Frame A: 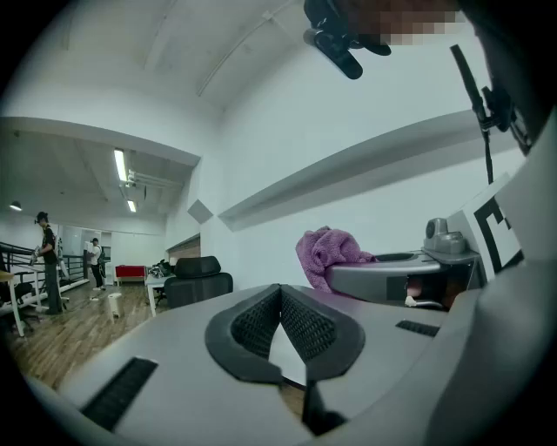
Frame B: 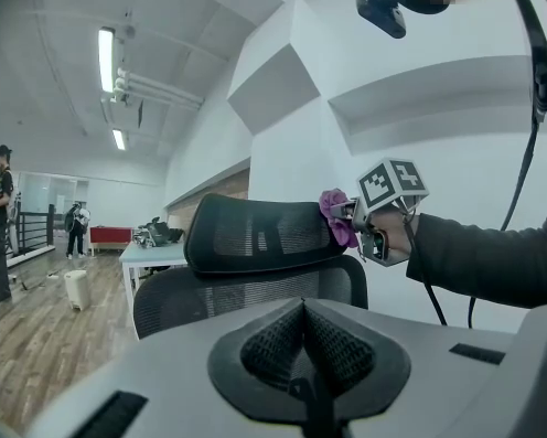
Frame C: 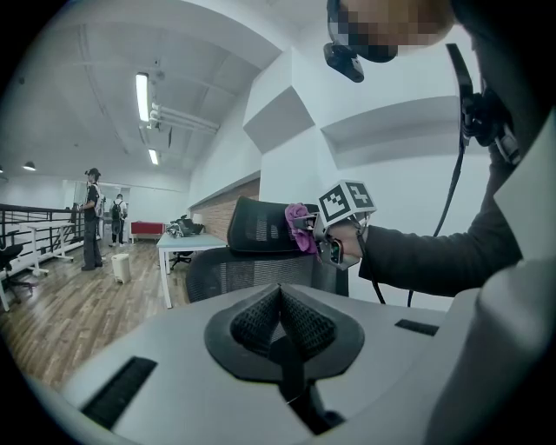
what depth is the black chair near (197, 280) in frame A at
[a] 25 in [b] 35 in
b
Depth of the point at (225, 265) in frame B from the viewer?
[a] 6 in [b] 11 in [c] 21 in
b
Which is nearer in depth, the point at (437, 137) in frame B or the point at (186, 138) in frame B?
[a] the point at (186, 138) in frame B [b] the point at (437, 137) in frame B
b
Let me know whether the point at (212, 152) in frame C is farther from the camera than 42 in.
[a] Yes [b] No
a
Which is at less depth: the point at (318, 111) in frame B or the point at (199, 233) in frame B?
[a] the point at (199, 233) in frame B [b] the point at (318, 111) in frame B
a
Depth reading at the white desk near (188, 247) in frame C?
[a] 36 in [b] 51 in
b
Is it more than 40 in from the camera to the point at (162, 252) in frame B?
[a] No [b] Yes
b
